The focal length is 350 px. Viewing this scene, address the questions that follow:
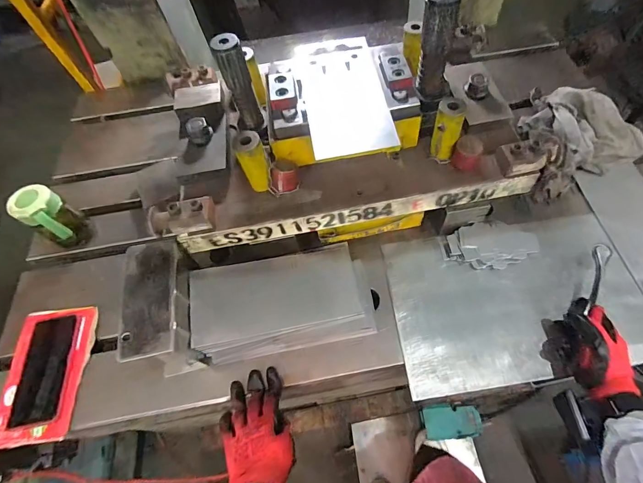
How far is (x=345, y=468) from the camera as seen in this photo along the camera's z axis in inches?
47.98

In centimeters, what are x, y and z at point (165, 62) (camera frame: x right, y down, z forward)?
(-40.3, -46.9, 93.8)

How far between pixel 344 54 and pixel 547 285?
1.717 ft

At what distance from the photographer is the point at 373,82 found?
0.545 meters

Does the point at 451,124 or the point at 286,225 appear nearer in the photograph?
the point at 451,124

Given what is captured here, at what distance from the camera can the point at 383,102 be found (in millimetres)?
526

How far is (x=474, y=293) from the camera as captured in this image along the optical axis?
59.2cm

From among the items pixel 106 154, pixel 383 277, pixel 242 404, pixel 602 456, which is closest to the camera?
pixel 602 456

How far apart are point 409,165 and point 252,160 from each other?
0.255 meters

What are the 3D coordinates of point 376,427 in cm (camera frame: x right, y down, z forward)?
(19.4, 63.4, 124.0)

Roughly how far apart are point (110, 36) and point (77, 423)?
0.816 meters

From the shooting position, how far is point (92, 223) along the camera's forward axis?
0.753 meters

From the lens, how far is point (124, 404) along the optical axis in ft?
2.126

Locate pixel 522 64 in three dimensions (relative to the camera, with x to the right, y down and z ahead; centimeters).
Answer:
(50.1, -44.0, 82.2)

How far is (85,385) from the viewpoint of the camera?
0.613 meters

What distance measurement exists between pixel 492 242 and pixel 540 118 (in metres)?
0.346

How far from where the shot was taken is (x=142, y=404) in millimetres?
665

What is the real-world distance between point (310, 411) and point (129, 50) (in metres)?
1.194

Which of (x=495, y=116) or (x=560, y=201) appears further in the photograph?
(x=560, y=201)

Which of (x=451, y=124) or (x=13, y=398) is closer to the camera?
(x=451, y=124)

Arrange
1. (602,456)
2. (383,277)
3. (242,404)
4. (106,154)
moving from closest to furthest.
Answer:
(602,456) < (242,404) < (383,277) < (106,154)

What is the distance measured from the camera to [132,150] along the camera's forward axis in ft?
2.767

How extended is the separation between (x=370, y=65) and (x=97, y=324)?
0.638 metres
